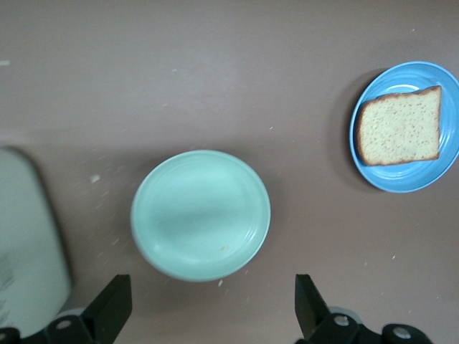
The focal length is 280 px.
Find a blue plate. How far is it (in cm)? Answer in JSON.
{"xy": [409, 77], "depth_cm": 42.5}
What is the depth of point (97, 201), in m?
0.403
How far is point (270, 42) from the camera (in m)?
0.394
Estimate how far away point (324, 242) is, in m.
0.473
